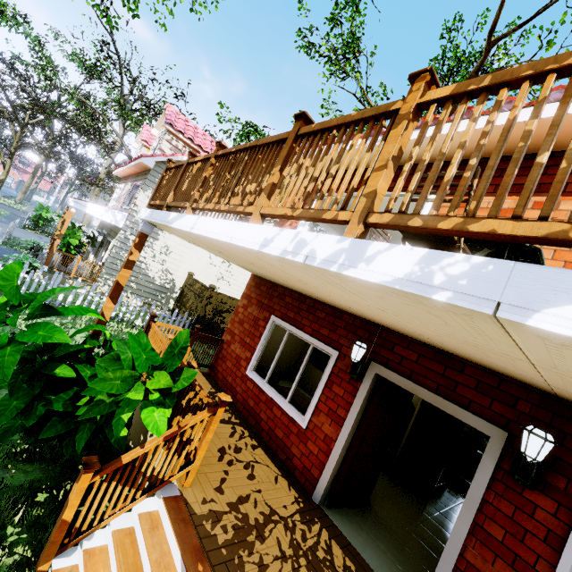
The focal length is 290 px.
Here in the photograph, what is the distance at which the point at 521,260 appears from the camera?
2.54 metres

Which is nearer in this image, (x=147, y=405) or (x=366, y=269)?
(x=366, y=269)

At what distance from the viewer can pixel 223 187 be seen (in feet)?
10.7

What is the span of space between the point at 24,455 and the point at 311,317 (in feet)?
15.3

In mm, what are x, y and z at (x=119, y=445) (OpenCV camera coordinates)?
(-1968, 1884, 3377)

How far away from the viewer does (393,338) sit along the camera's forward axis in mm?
4297

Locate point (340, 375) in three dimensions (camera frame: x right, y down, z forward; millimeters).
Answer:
(902, 1475, 4695)

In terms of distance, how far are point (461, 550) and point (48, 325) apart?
4.84 m

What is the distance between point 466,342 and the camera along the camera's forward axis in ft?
6.61

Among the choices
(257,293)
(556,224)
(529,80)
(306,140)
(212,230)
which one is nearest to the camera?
(556,224)

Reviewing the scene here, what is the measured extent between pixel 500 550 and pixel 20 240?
23.0m

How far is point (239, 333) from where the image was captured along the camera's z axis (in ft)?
23.1

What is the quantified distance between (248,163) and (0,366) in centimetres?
302

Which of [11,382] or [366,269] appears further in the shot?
[11,382]

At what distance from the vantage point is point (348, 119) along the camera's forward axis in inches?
80.0

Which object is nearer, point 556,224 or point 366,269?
point 556,224

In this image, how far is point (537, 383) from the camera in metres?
2.60

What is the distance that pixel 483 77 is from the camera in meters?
1.39

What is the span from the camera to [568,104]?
3.67 ft

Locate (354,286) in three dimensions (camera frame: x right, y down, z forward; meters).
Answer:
(0.42, 0.00, 1.76)

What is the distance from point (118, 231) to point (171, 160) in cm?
910

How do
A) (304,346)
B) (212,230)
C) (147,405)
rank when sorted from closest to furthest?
(212,230)
(147,405)
(304,346)

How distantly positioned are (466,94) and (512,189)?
10.7ft
